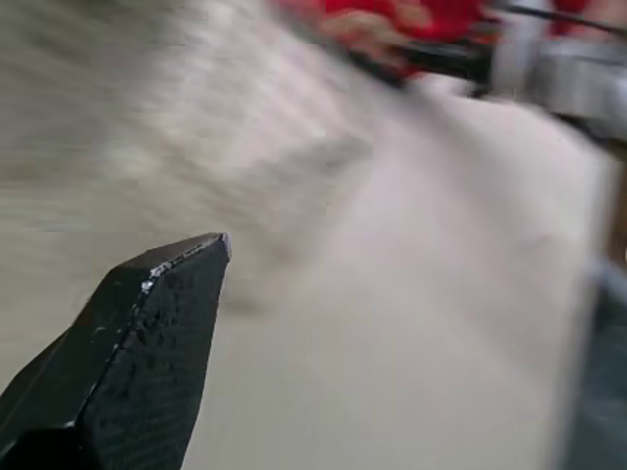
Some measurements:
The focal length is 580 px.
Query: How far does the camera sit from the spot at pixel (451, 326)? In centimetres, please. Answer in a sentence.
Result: The range from the camera to the spot at pixel (451, 326) is 31.5 cm.
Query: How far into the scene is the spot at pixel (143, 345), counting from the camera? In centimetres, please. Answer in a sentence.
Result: Relative to the camera, the spot at pixel (143, 345) sits at a depth of 7.1 cm.
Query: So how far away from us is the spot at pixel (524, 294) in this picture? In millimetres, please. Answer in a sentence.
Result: Measured from the camera, the spot at pixel (524, 294) is 365 mm away.
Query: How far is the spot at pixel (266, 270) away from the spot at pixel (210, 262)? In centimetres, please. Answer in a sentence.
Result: distance from the spot at pixel (266, 270) to the spot at pixel (210, 262) is roughly 19.1 cm
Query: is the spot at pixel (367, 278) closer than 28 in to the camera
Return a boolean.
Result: True
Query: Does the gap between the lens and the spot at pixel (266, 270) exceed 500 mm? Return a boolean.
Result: False
